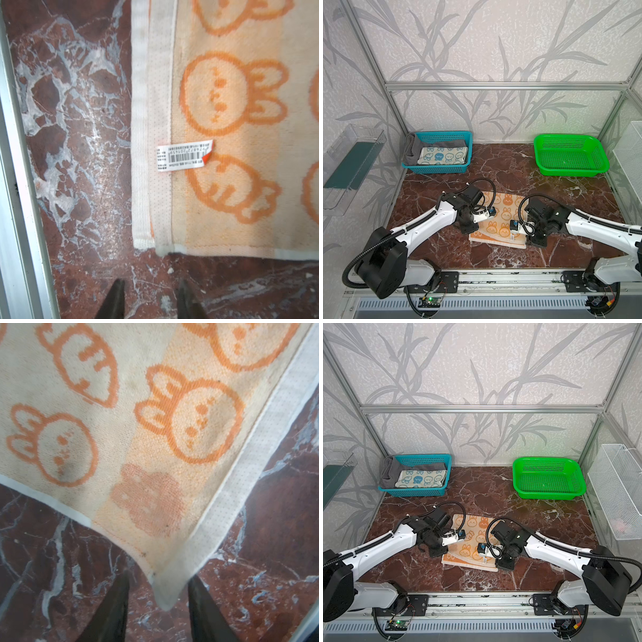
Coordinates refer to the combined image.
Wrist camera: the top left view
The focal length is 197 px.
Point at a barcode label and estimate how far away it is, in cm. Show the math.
Position in the image: (185, 154)
Opposite edges: (156, 159), (210, 153)
Span in pixels = √((210 − 156)² + (159 − 153)²) = 54 px
Physical span ≈ 3.7 cm
Distance = focal length × physical span ÷ span in pixels = 197 × 3.7 ÷ 54 = 13.5 cm
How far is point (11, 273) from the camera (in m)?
0.161
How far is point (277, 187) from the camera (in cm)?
13.1
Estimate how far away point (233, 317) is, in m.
0.144
